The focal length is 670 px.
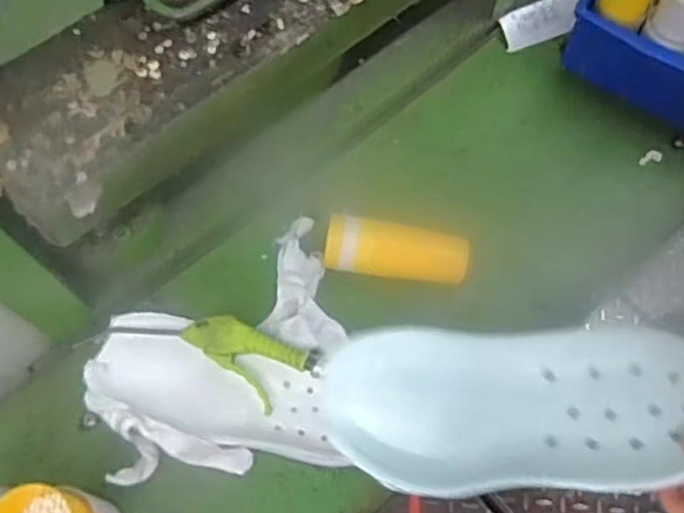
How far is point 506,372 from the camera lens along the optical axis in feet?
1.674

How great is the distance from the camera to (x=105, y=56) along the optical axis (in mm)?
470

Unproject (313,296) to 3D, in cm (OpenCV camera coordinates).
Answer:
(-3.1, 4.5, 73.4)

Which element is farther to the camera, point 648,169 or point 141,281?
point 648,169

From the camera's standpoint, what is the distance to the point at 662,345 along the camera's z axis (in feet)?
1.511

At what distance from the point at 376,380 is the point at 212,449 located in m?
0.204

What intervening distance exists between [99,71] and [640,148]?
2.321 feet

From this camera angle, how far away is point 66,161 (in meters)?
0.447

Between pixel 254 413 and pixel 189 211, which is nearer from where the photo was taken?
pixel 254 413

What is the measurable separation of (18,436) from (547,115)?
2.374 feet

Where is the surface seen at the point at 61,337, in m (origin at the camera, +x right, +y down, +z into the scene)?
(-0.282, 0.082, 0.676)

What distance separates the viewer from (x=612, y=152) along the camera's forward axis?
34.44 inches

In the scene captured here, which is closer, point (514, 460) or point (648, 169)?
point (514, 460)

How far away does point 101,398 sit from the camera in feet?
2.172

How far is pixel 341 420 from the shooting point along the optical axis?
1.783ft

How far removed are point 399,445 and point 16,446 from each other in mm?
420

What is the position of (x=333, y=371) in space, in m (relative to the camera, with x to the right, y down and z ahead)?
(-0.007, 0.096, 0.556)

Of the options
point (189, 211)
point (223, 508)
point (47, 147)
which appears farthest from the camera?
point (189, 211)

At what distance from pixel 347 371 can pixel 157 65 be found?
0.909ft

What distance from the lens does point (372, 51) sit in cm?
79.1

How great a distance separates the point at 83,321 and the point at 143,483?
17.2cm

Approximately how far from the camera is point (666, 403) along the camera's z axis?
0.448m

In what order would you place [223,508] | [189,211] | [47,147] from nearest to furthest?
[47,147] < [223,508] < [189,211]
